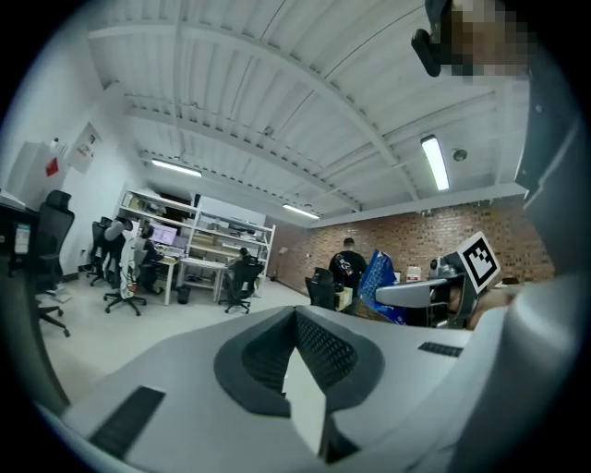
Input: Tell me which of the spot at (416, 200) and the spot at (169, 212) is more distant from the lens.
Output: That would be the spot at (169, 212).
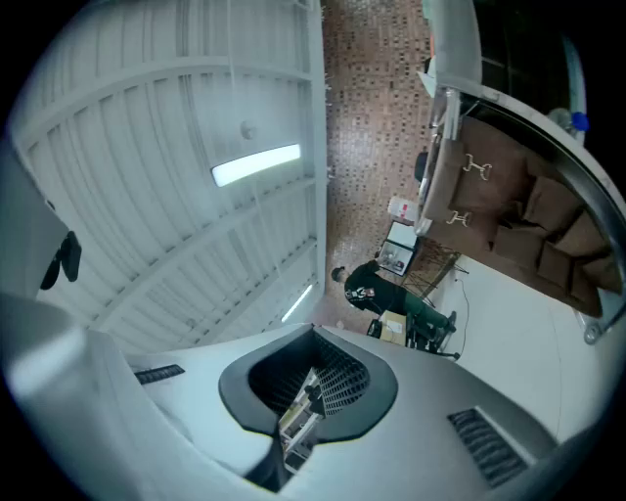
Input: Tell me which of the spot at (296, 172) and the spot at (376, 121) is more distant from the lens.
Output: That would be the spot at (296, 172).
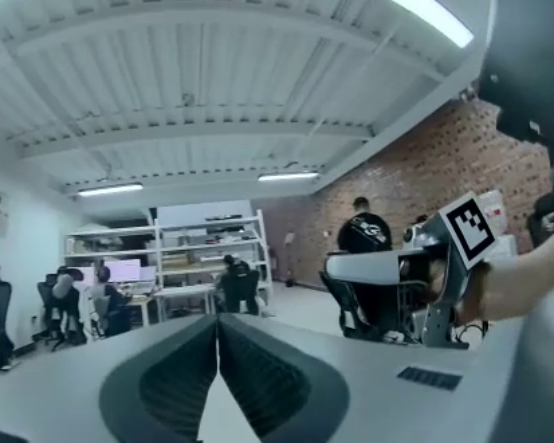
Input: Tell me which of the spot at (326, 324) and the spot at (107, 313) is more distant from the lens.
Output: That would be the spot at (326, 324).
